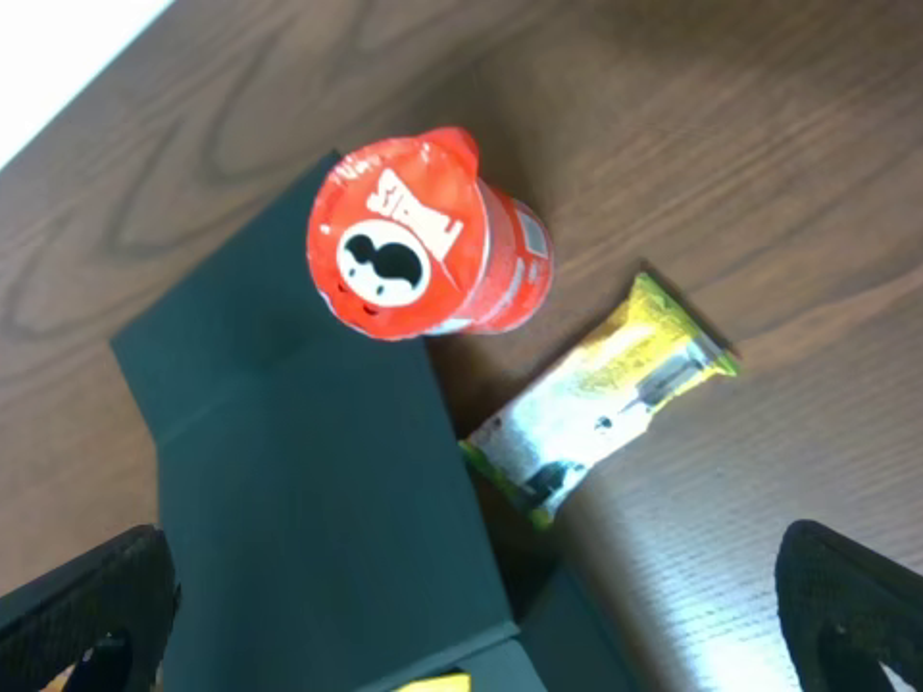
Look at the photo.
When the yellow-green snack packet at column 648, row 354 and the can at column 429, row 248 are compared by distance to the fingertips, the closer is the can.
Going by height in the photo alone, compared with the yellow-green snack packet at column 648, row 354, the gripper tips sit lower.
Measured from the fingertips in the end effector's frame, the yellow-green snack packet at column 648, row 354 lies 0.076 m to the right, 0.041 m down and 0.164 m forward.
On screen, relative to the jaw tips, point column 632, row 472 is higher.
